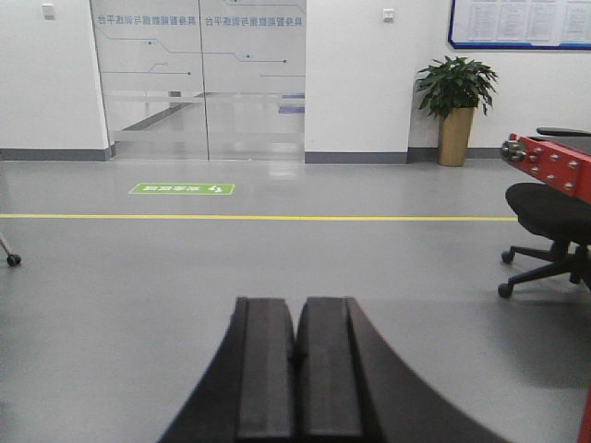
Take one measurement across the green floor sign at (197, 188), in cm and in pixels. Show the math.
Real size ~ 73.3 cm
Edge pixels: (133, 188), (233, 188)
Size in the image = 233 - 133 = 100 px
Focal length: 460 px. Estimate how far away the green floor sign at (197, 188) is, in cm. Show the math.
Distance = focal length * real size / size in the image = 460 * 73.3 / 100 = 337.2 cm
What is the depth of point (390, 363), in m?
0.093
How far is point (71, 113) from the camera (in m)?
4.017
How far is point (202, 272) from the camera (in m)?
2.142
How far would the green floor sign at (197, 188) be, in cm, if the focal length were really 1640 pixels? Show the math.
Distance = focal length * real size / size in the image = 1640 * 73.3 / 100 = 1202.1 cm
